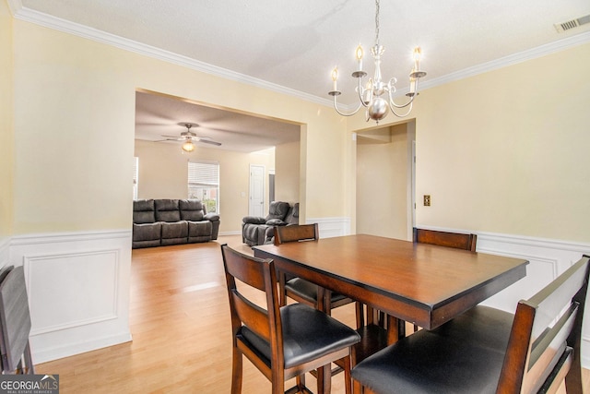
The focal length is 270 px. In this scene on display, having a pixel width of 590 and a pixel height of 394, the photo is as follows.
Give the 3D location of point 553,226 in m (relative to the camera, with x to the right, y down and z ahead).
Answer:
(2.09, 0.24, 2.19)

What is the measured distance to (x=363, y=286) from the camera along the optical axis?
3.43ft

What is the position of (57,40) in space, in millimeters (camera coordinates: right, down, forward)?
(-1755, -1159, 2006)

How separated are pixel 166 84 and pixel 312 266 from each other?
2.17 metres

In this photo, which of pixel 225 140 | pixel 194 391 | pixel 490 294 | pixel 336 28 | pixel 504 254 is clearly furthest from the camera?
pixel 225 140

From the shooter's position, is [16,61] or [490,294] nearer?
[490,294]

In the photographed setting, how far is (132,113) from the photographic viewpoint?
229 centimetres

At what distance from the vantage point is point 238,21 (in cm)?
196

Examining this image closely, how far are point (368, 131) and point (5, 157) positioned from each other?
412cm

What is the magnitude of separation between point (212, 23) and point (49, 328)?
2.51m

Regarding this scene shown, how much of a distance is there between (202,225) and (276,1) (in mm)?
5552

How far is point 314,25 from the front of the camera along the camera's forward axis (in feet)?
6.49

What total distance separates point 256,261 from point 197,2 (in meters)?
1.75

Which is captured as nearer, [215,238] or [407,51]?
[407,51]

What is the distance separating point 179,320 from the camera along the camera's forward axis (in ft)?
8.39

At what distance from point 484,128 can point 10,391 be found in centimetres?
370

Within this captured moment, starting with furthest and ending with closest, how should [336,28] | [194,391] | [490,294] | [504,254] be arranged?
[504,254] → [336,28] → [194,391] → [490,294]

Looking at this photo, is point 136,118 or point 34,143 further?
point 136,118

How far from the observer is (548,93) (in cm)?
223

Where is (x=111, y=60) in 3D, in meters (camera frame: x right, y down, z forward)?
(-1.49, -1.11, 2.20)

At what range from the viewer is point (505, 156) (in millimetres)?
2445

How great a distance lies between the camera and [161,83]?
7.99 feet

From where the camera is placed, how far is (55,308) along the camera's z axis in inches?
78.3
